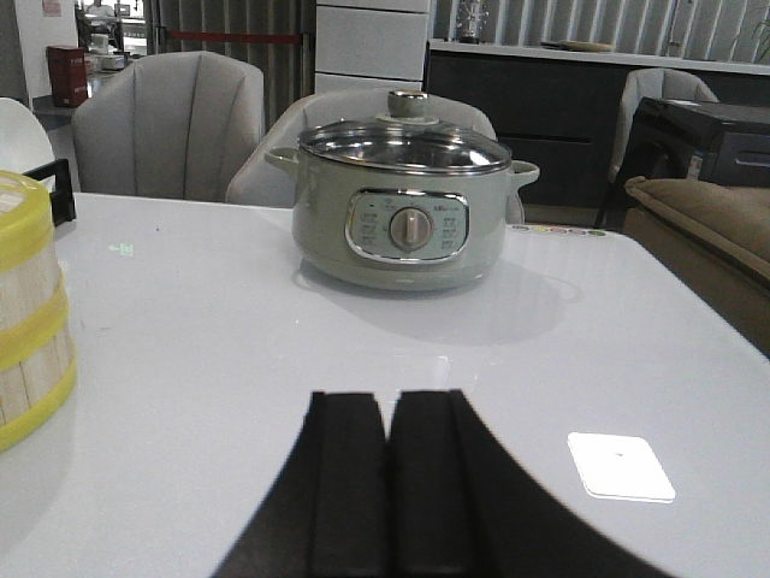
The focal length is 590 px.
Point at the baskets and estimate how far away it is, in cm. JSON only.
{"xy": [30, 313], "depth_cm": 38.0}
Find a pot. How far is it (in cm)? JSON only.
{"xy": [404, 205], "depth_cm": 56.0}
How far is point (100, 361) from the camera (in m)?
0.475
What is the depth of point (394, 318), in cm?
57.9
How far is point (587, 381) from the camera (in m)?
0.499
